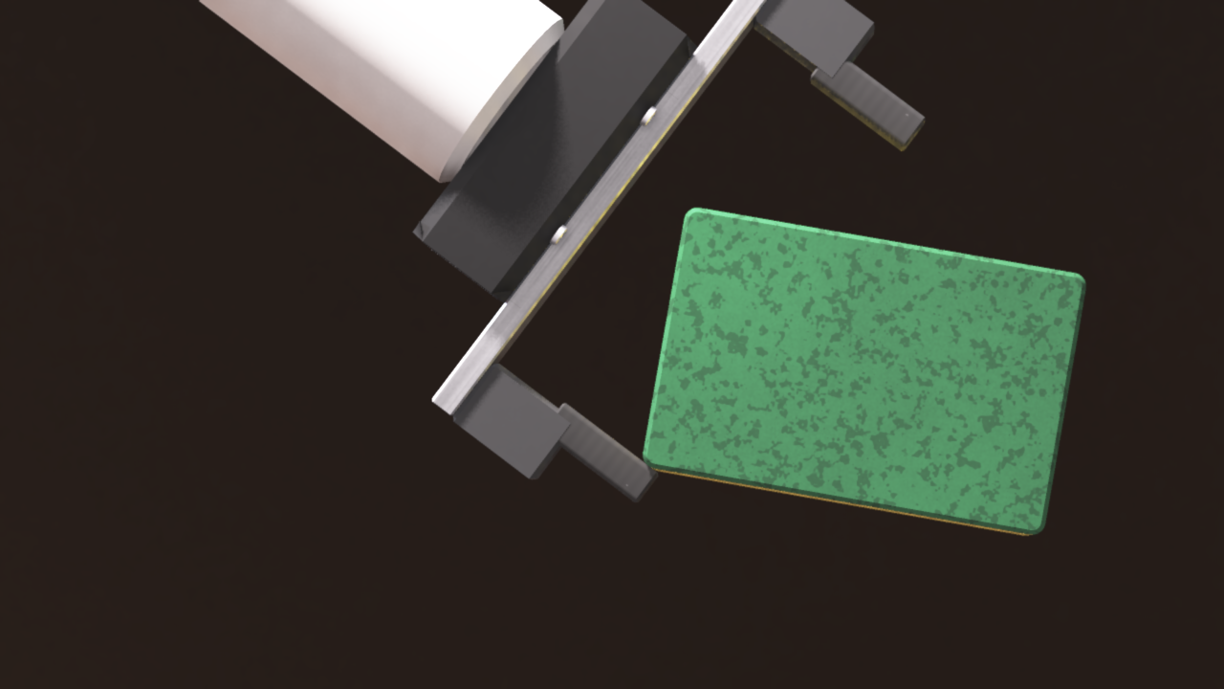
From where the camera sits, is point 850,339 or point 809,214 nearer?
point 850,339

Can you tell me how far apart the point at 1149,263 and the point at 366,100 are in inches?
18.29

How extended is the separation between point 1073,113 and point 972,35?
7.1 cm

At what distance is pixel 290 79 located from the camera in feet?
4.056

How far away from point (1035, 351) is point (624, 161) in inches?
4.07

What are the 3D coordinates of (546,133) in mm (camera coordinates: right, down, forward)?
(-15, -48, 1080)

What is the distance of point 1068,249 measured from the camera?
146.0 cm

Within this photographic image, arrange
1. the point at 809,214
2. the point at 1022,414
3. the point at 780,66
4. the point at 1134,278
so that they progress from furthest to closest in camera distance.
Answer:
the point at 1134,278
the point at 809,214
the point at 780,66
the point at 1022,414

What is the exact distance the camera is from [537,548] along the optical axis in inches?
60.83

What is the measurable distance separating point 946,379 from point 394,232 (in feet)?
0.961

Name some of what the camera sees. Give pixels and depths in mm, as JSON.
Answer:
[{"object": "sponge", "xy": [864, 371], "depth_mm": 1070}]

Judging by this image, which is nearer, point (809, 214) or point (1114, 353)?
point (809, 214)

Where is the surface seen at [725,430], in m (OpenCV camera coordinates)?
(0.026, 0.019, 1.071)

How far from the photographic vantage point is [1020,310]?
107.0cm

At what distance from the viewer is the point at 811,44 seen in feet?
3.560

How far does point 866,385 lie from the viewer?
1070 millimetres

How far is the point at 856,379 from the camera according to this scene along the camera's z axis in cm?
107.0

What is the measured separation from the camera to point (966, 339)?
3.510 ft
